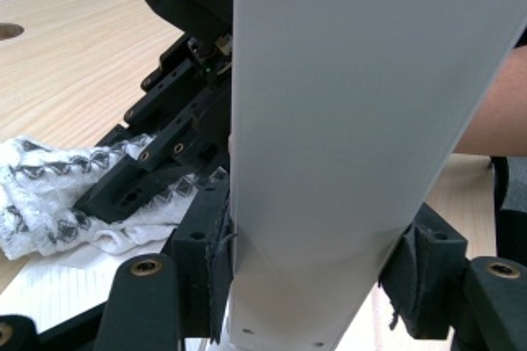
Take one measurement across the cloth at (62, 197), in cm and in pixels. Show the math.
True span: about 4.8 cm
Edge pixels: (62, 150), (63, 249)
Apparent span = sqrt((63 - 62)^2 + (249 - 150)^2) = 99 px
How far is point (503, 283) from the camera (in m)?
0.065
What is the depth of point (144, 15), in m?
0.454
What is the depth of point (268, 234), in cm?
8.5
